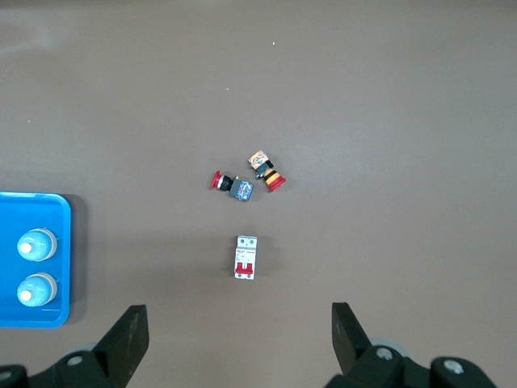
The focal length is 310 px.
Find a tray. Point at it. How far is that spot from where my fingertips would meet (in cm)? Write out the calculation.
Where the fingertips would meet: pixel (239, 309), depth ≈ 16.4 cm
Tray: pixel (17, 213), depth ≈ 62.4 cm
Forward = object depth - fingertip depth = 62.4 - 16.4 = 46.0 cm
Right of the fingertips ≈ -47.9 cm
Down from the fingertips ≈ -2.2 cm
Straight-line distance = sqrt(forward^2 + right^2 + down^2) = sqrt(46.0^2 + (-47.9)^2 + (-2.2)^2) = 66.4 cm
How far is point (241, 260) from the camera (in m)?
0.56
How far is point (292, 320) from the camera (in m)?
0.62
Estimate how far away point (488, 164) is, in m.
0.61
